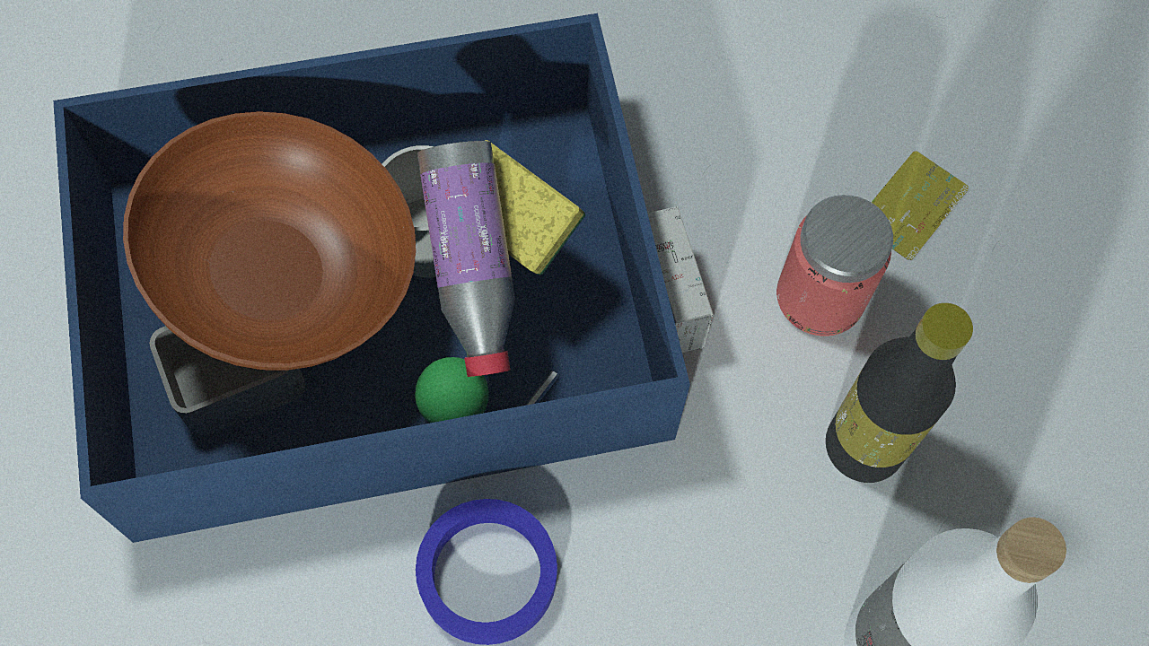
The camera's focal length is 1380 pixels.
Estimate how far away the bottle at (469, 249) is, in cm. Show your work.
Real size: about 15.6 cm
Opposite edges: (453, 144), (488, 373)
Size in the image = sqrt((488 - 453)^2 + (373 - 144)^2) = 232 px
Distance from the camera = focal length * real size / size in the image = 1380 * 15.6 / 232 = 92.8 cm
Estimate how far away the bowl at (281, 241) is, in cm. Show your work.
Real size: about 19.6 cm
Opposite edges: (123, 241), (415, 241)
Size in the image = 415 - 123 = 292 px
Distance from the camera = focal length * real size / size in the image = 1380 * 19.6 / 292 = 92.6 cm
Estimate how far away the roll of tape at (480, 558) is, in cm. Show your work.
Real size: about 10.1 cm
Opposite edges: (455, 507), (519, 635)
Size in the image = sqrt((519 - 455)^2 + (635 - 507)^2) = 143 px
Distance from the camera = focal length * real size / size in the image = 1380 * 10.1 / 143 = 97.5 cm
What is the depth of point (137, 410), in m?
1.03
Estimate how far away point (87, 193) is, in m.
1.02
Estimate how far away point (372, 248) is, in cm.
99.9
